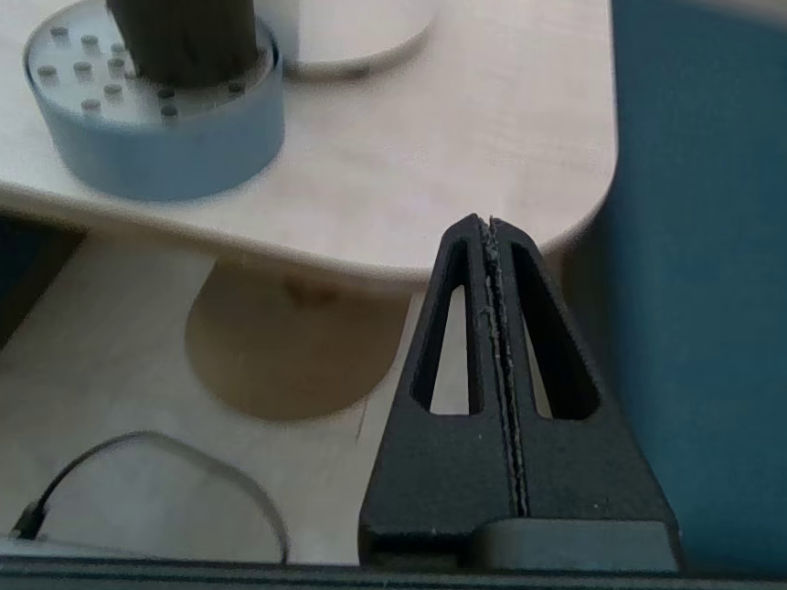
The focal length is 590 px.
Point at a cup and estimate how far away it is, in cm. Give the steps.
Pixel: (168, 6)
Edges: (112, 12), (253, 1)
Span in the image = sqrt((253 - 112)^2 + (12 - 1)^2) = 141 px
Physical span: about 6.1 cm
Distance from the camera = focal length * physical span / span in the image = 590 * 6.1 / 141 = 25.5 cm
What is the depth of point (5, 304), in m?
0.939
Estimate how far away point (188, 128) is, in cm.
27.2
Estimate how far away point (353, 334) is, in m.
1.099
